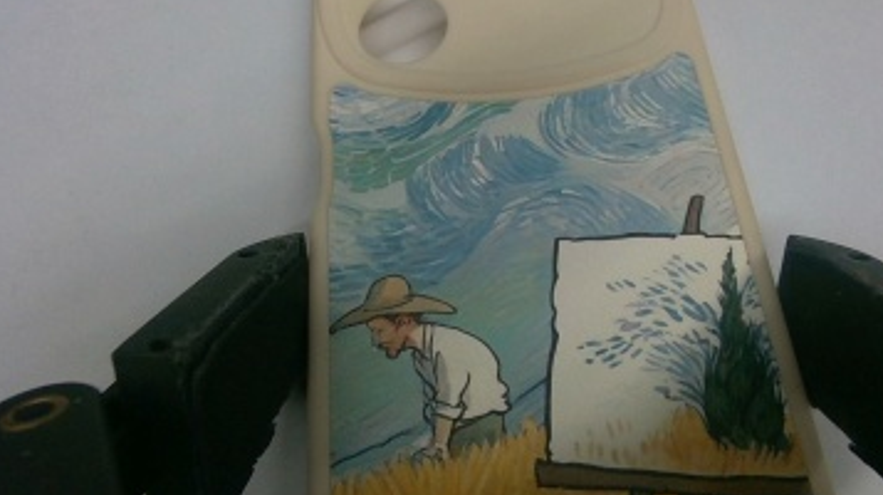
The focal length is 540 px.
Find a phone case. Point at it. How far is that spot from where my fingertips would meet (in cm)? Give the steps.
Where the fingertips would meet: at (540, 263), depth ≈ 11.4 cm
Phone case: at (555, 382), depth ≈ 8.7 cm
Forward = object depth - fingertip depth = 8.7 - 11.4 = -2.7 cm
Right of the fingertips ≈ 0.0 cm
Down from the fingertips ≈ 1.8 cm
Straight-line distance = sqrt(forward^2 + right^2 + down^2) = sqrt((-2.7)^2 + 0.0^2 + 1.8^2) = 3.2 cm
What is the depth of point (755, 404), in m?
0.085
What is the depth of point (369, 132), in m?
0.104
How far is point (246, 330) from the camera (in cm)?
6.9
